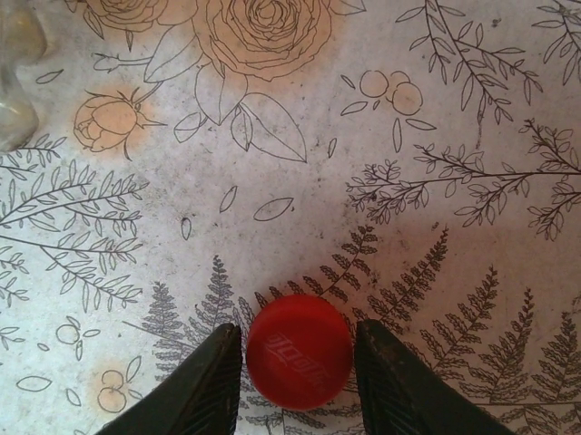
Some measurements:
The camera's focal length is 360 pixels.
<question>Considering the location of the red cap at pixel (300,352), what displacement along the camera's left/right, up/down and forward/back would the bottle at pixel (23,40) need to reach it? Report lengths in millimeters.</question>
<answer>81 right, 87 down, 13 back</answer>
<question>Assess: is the red cap at pixel (300,352) too wide for a finger spread of 60 millimeters? Answer yes or no.</question>
<answer>No</answer>
